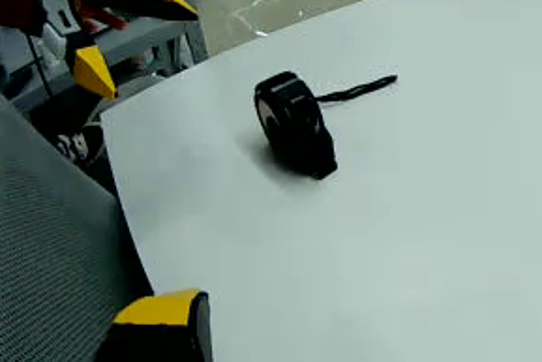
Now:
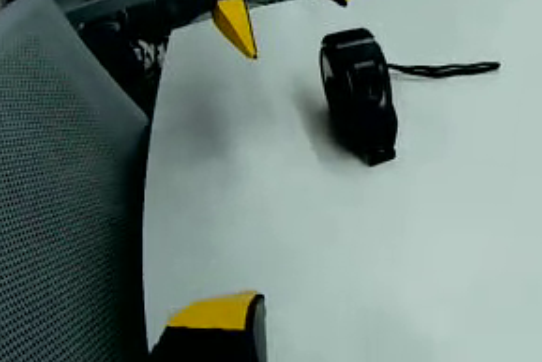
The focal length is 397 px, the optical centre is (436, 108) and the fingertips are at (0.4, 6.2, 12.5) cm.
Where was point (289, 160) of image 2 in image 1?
[252, 194]
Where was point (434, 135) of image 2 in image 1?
[362, 149]
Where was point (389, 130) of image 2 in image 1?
[327, 150]
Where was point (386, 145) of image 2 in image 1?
[328, 163]
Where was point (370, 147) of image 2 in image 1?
[316, 166]
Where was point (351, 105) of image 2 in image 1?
[290, 137]
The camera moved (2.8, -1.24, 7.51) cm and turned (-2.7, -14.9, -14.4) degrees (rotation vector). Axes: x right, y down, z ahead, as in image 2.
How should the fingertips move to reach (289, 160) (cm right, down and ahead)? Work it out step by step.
Match in image 1: (252, 194)
Lens distortion: too large to triangulate
Depth by eye ≈ 31.0 cm
Right of the camera ≈ -12.1 cm
Down from the camera ≈ 4.3 cm
From the fingertips = (right, down, depth) - fingertips = (-12.1, 4.3, 31.0) - (0.4, 6.2, 12.5) = (-12.5, -1.9, 18.5) cm
Between the fingers? no
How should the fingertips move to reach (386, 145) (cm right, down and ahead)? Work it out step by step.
Match in image 1: (328, 163)
Lens distortion: too large to triangulate
Depth by eye ≈ 31.4 cm
Right of the camera = (x - centre x) · depth / focal length = (386 - 436) · 31.4 / 397 = -4.0 cm
Down from the camera = (y - centre y) · depth / focal length = (145 - 108) · 31.4 / 397 = 2.9 cm
From the fingertips = (right, down, depth) - fingertips = (-4.0, 2.9, 31.4) - (0.4, 6.2, 12.5) = (-4.4, -3.3, 18.9) cm
Between the fingers? no
